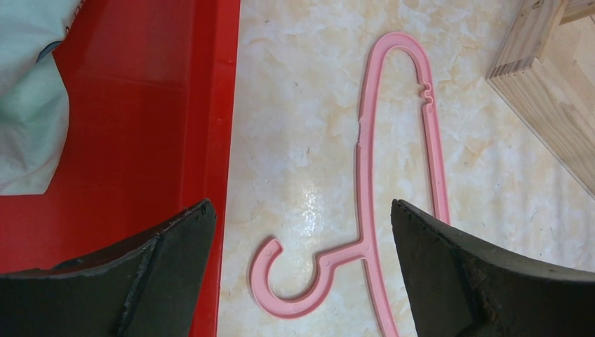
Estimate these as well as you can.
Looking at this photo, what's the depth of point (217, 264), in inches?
Approx. 6.8 in.

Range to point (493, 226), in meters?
Approx. 0.383 m.

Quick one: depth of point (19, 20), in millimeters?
Approx. 170 mm.

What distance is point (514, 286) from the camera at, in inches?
Approx. 2.5 in.

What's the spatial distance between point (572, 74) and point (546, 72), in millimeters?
Approx. 166 mm.

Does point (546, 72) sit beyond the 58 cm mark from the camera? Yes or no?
No.

